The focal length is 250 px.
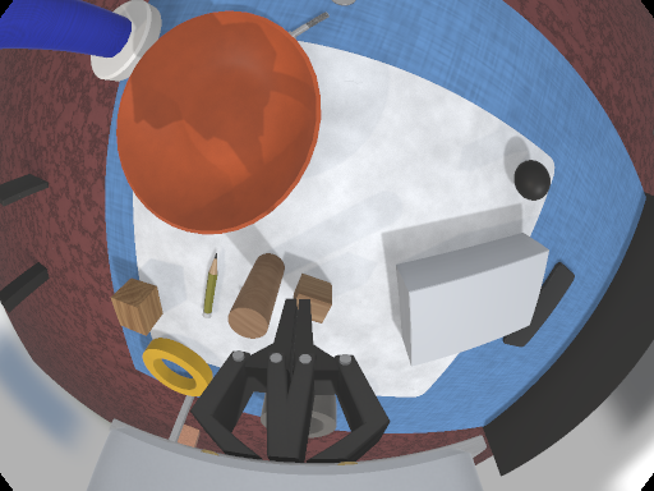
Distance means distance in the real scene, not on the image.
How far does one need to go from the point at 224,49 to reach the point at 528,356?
0.607 m

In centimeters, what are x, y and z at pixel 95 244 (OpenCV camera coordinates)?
(-120.0, -0.3, 88.5)

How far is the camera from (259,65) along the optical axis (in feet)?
0.496

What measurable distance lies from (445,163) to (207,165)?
8.19 inches

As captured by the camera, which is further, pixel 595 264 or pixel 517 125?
pixel 595 264

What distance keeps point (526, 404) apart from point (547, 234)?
0.470m

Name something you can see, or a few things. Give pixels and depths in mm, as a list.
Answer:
- pencil (210, 289): 236 mm
- bolt (309, 24): 141 mm
- bowl (219, 122): 175 mm
- ball (532, 179): 163 mm
- cube (137, 306): 210 mm
- block (317, 296): 215 mm

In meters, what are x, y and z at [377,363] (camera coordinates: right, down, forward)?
(0.067, 0.156, 0.297)

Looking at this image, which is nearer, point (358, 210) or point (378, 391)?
point (358, 210)

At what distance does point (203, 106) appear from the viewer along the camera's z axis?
0.554 ft

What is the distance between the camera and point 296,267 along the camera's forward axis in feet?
0.775

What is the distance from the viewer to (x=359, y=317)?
0.262 m

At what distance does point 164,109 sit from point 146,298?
201 mm

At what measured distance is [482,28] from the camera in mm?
135

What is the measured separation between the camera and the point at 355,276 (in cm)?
24.0

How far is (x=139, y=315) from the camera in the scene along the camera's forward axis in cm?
21.3

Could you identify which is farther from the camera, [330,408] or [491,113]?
[330,408]

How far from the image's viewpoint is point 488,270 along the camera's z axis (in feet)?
0.606
